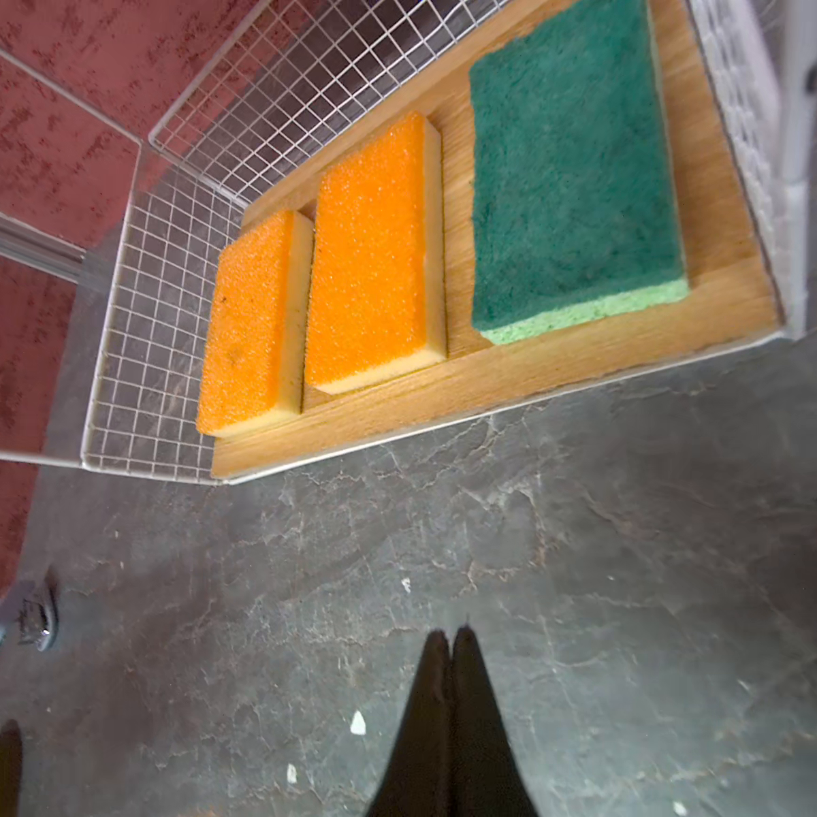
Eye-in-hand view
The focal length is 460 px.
Toward the bottom board @ 490,378, the green sponge @ 577,219 must move in the image in this vertical direction: down.
Left/right direction to push the orange sponge @ 377,330 to the green sponge @ 577,219: right.
Given the location of the bottom board @ 490,378, the move that brings the orange sponge @ 377,330 there in camera terms is 5 centimeters right, 2 centimeters down and 2 centimeters back.
